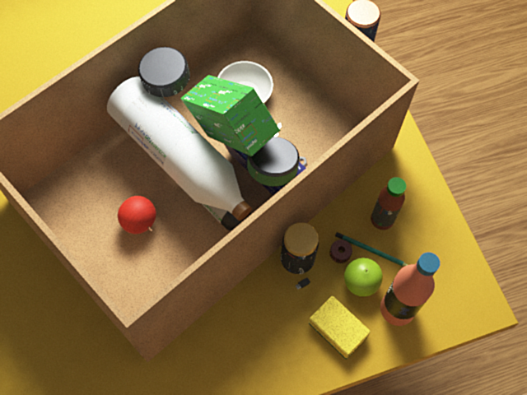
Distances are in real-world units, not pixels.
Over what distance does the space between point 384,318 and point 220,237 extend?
318mm

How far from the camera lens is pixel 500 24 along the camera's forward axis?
2345 mm

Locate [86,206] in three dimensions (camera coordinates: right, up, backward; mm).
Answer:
(-318, -16, -1262)

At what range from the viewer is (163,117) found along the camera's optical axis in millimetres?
1180

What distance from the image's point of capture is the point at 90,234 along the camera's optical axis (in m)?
1.239

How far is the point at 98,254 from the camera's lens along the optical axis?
1.223 meters

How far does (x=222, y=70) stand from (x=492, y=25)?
4.398ft

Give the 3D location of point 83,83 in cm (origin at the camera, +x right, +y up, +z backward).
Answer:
(-30.1, 19.1, -117.2)

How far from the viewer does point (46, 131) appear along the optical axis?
119.1 centimetres

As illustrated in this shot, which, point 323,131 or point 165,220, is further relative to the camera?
point 323,131

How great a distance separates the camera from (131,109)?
1192 mm

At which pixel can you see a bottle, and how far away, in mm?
[177,147], 1157 mm

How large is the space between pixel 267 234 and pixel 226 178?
0.374 ft

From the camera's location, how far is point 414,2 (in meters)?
2.378

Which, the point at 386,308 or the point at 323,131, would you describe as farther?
the point at 323,131

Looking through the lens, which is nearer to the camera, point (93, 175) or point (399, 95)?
point (399, 95)

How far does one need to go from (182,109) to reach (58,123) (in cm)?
25.3

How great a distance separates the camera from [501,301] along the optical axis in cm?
120.6
